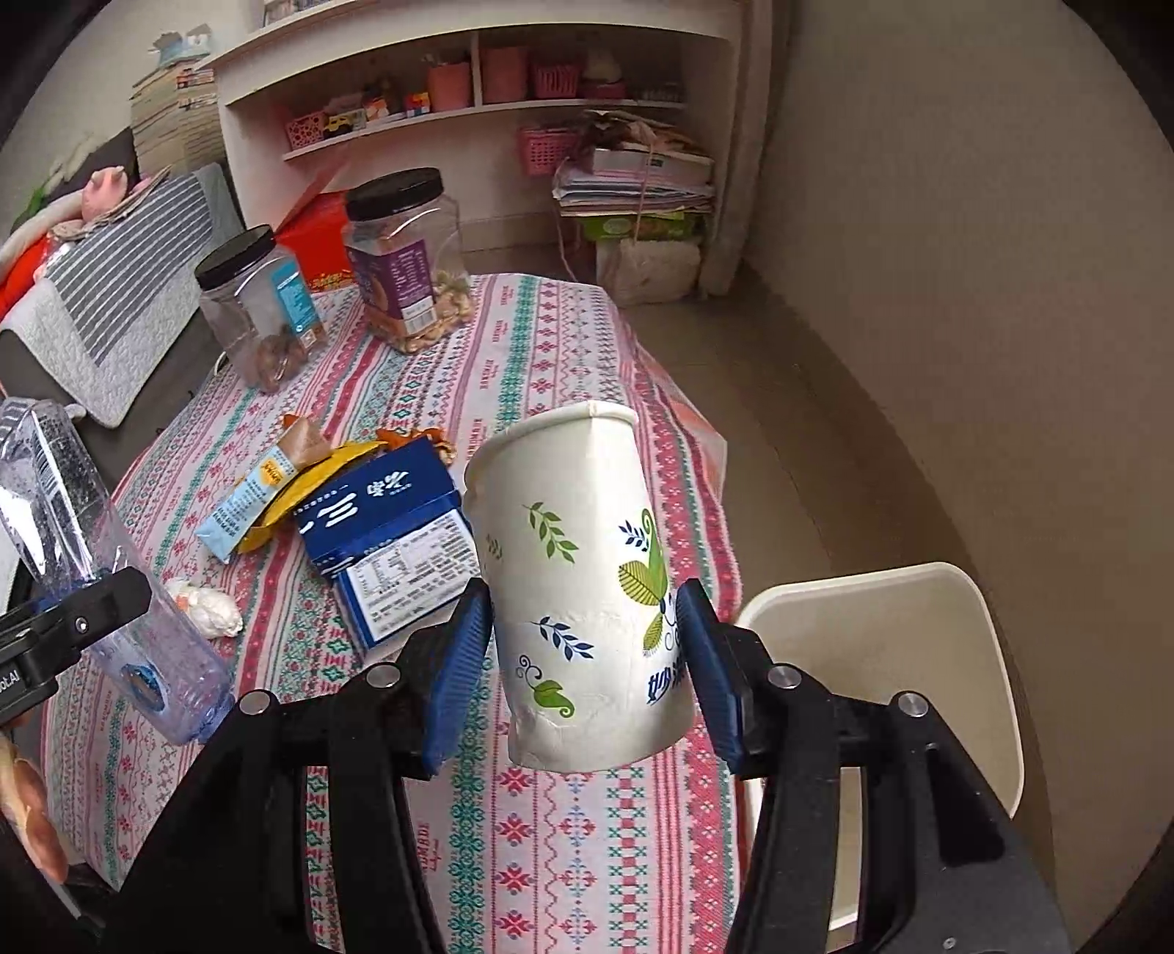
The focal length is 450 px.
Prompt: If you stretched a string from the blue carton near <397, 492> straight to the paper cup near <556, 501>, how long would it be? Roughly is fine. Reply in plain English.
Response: A straight line from the blue carton near <397, 492> to the paper cup near <556, 501> would be 195 mm long.

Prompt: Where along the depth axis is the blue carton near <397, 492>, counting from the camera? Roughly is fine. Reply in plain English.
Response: Measured from the camera, the blue carton near <397, 492> is 258 mm away.

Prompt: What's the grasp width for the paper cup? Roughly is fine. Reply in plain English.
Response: To grasp the paper cup, the gripper must open about 40 mm.

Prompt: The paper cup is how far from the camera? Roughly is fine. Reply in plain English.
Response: The range from the camera to the paper cup is 96 mm.

